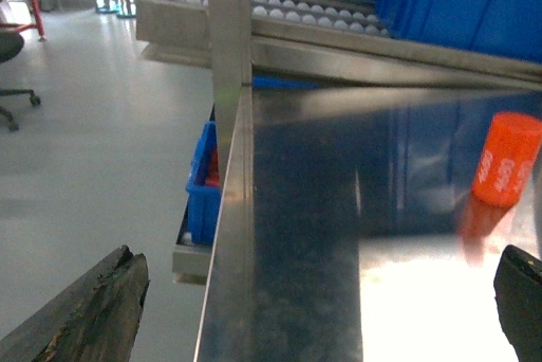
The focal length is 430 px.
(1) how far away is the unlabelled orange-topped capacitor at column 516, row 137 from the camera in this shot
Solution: I'd estimate 39.2 cm.
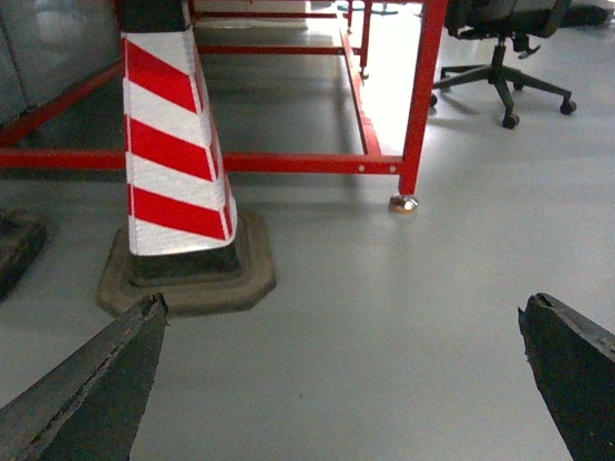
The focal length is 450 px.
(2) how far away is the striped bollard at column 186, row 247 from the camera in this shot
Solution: I'd estimate 88.9 cm.
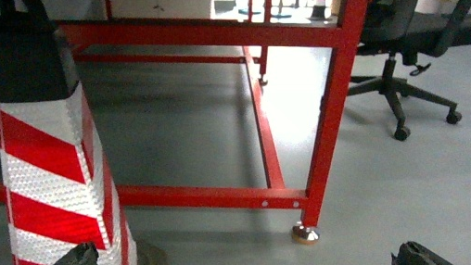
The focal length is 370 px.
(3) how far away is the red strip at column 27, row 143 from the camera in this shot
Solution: I'd estimate 55.3 cm.
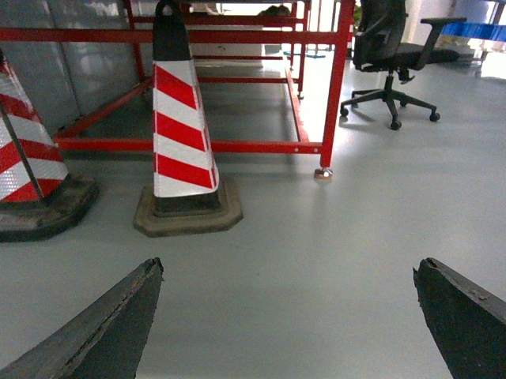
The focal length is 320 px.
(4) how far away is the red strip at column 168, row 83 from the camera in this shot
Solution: I'd estimate 90.9 cm.
